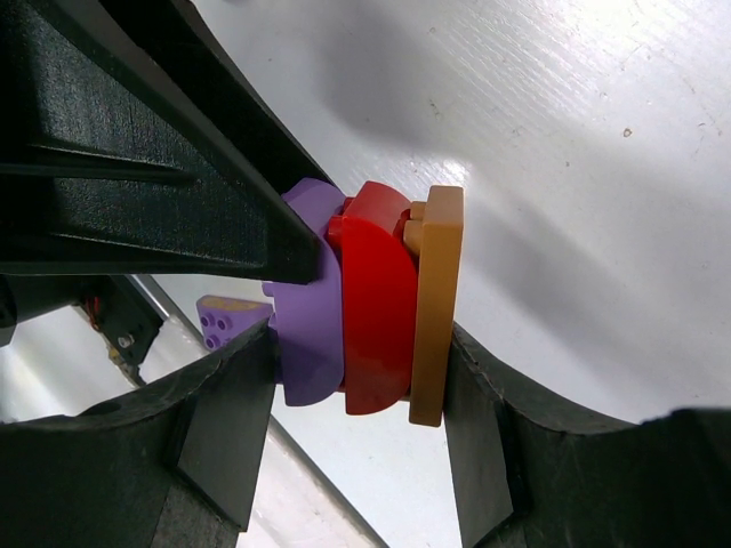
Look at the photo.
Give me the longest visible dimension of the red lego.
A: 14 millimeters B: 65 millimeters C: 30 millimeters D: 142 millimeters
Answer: B: 65 millimeters
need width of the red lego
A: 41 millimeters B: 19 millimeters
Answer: B: 19 millimeters
